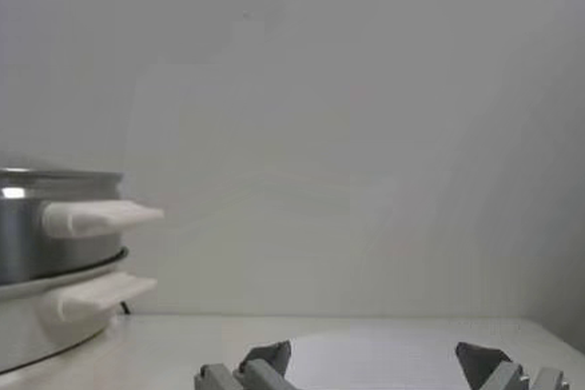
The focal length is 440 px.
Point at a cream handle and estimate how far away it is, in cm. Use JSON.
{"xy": [72, 219], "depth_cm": 29.2}
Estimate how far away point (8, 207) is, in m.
0.272
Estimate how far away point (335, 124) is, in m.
0.674
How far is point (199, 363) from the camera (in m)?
0.524
